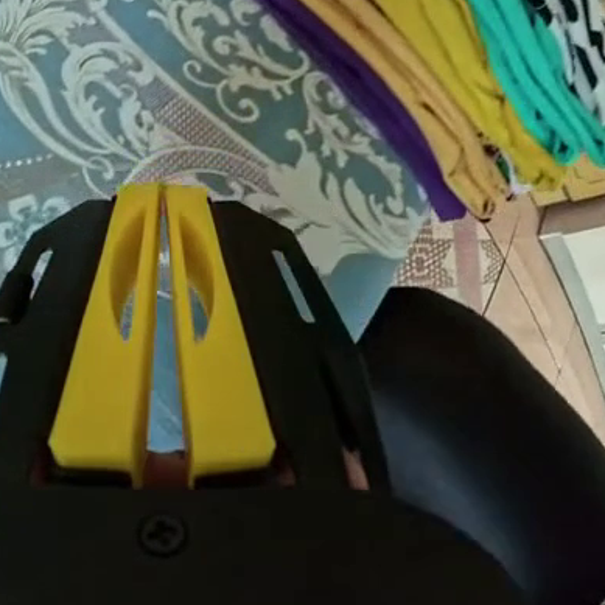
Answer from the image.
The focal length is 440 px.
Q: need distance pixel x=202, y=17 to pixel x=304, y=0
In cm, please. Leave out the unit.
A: 9.2
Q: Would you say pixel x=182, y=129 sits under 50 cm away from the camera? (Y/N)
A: Y.
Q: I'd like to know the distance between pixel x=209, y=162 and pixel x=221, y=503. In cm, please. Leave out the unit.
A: 26.7
